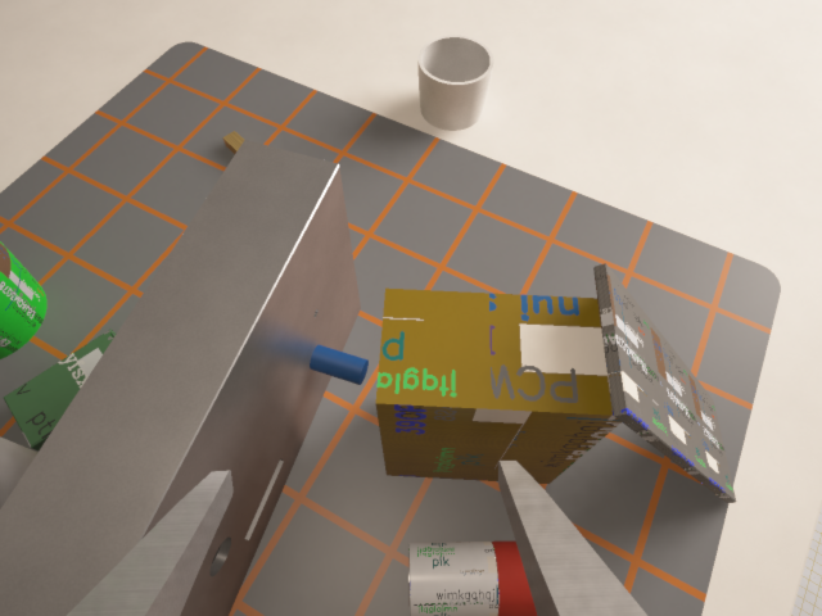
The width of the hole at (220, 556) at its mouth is 0.6 in.
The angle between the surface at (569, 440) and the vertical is 0 deg.
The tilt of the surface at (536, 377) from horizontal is 0 deg.
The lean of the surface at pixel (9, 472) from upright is 0 deg.
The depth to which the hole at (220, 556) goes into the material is 0.2 in.
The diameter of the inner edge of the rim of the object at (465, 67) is 2.0 in.
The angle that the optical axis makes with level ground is 61 deg.
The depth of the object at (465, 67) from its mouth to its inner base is 1.7 in.
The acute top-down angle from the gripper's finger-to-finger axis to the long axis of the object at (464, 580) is 1 deg.
